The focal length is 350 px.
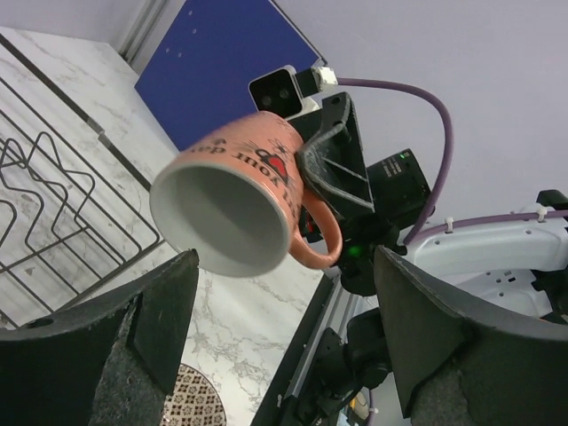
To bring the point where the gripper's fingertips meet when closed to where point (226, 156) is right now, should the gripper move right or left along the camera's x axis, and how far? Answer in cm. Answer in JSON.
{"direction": "left", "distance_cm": 2.4}

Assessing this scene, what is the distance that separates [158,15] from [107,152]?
415 mm

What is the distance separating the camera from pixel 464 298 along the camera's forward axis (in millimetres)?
90

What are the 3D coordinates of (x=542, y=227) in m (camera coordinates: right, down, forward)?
(0.264, 0.014, 0.358)

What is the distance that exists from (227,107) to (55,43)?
34.4 centimetres

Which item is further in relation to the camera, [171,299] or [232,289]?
[232,289]

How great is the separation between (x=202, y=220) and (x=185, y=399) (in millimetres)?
255

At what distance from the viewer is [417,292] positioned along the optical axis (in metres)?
0.10

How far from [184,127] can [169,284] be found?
61.2cm

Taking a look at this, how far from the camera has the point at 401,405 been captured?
115 millimetres

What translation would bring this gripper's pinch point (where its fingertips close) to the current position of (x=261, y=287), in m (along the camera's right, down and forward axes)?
(-0.046, 0.107, 0.451)

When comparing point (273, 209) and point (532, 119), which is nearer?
point (273, 209)

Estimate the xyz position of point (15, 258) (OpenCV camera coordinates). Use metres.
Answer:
(-0.285, 0.046, 0.359)

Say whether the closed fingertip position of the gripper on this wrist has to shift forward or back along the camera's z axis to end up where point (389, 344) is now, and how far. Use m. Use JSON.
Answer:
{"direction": "back", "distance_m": 0.023}

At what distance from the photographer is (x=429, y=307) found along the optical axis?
3.55 inches

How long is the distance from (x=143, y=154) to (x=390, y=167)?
45.0 centimetres

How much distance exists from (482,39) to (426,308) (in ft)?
2.23

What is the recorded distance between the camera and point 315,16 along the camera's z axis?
68.5cm

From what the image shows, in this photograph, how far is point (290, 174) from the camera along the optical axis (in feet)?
0.54

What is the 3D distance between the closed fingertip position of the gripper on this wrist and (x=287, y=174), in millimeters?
39

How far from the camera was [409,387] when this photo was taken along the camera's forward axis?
105 mm

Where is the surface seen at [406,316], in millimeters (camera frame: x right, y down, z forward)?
(36, 32, 108)

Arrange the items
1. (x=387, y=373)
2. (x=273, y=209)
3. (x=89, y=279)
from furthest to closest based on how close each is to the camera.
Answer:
(x=387, y=373) → (x=89, y=279) → (x=273, y=209)

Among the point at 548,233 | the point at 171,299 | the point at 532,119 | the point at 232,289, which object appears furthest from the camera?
the point at 532,119

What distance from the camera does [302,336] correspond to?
59.5cm

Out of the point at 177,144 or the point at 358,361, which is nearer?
the point at 358,361

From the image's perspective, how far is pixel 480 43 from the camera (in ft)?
1.98
